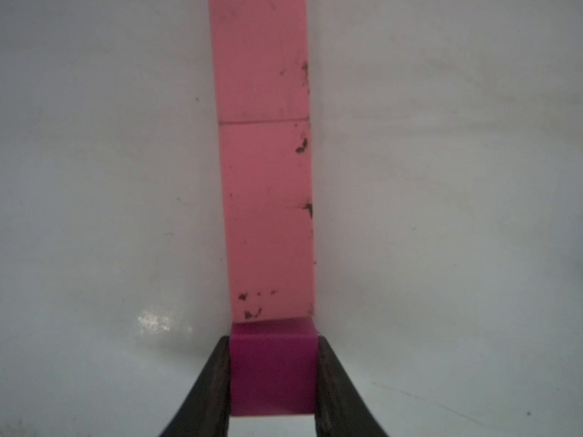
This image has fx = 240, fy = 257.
1. Compute the norm of the vector from the point at (492, 106) to the point at (500, 157). (in mm)
18 mm
2. Find the distance between the point at (433, 359) and the camera. (in mm)
109 mm
3. Quick one: the point at (549, 417) or the point at (508, 66), which is farther out from the camera?
the point at (549, 417)
4. I'd like the distance from the camera to the point at (492, 106). (in mm)
95 mm
5. How far does the camera sit from the point at (116, 56) (mm)?
76 mm
